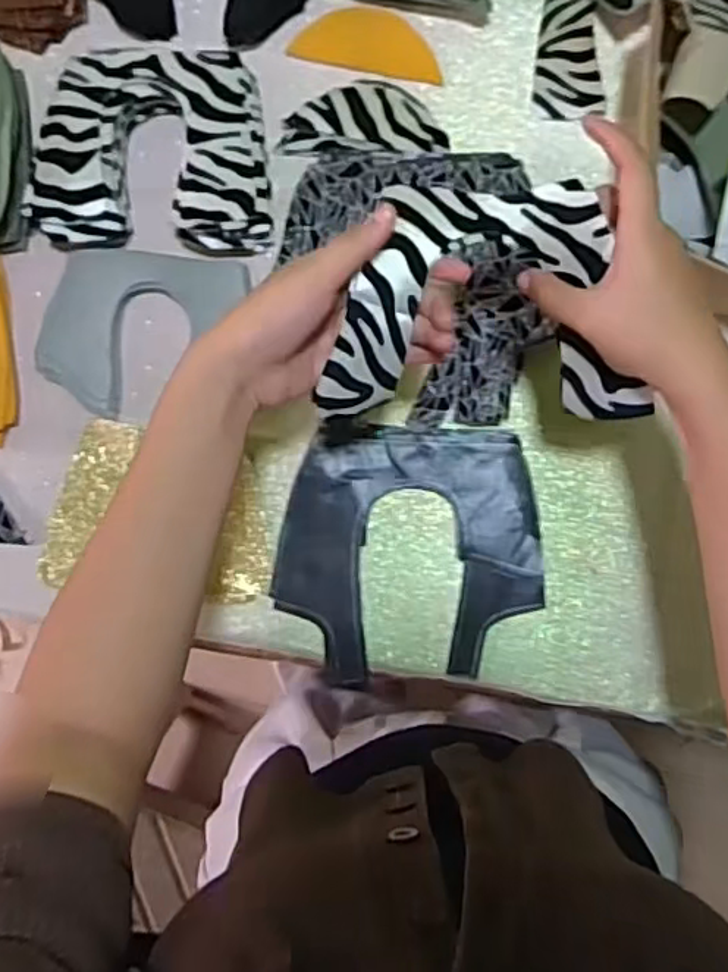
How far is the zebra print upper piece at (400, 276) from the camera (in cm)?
45.0
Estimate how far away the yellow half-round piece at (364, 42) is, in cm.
62.5
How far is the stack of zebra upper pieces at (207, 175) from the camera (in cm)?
60.4
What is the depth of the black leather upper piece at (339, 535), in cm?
60.4
